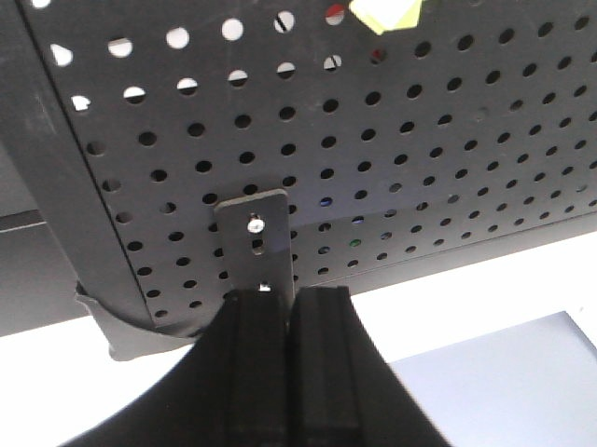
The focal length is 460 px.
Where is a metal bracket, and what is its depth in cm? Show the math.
Location: (254, 225)
Endpoints: (224, 254), (289, 249)
Apparent size = sqrt((289 - 224)**2 + (254 - 249)**2) = 65 px
Actual size ~ 2.9 cm
Distance from the camera = focal length * actual size / apparent size = 460 * 2.9 / 65 = 20.5 cm
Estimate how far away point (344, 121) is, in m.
0.170
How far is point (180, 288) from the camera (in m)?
0.208
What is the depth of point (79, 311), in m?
0.251
